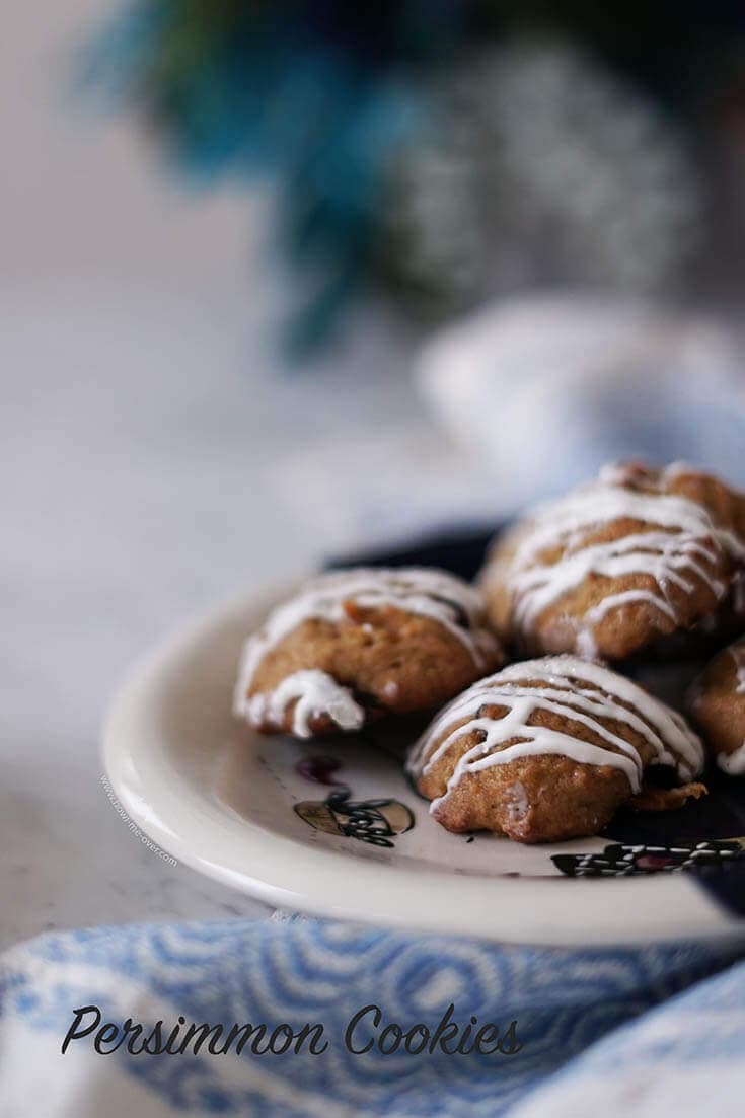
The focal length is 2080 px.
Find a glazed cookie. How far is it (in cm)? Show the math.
Position in the image: (550, 751)
Opposite edges: (407, 767), (695, 738)
Apparent size = sqrt((695 - 407)**2 + (767 - 738)**2) = 289 px
True size ~ 5.7 cm
Distance from the camera = focal length * true size / apparent size = 2080 * 5.7 / 289 = 41.0 cm
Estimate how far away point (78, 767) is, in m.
0.486
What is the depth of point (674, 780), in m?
0.418
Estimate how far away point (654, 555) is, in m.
0.429
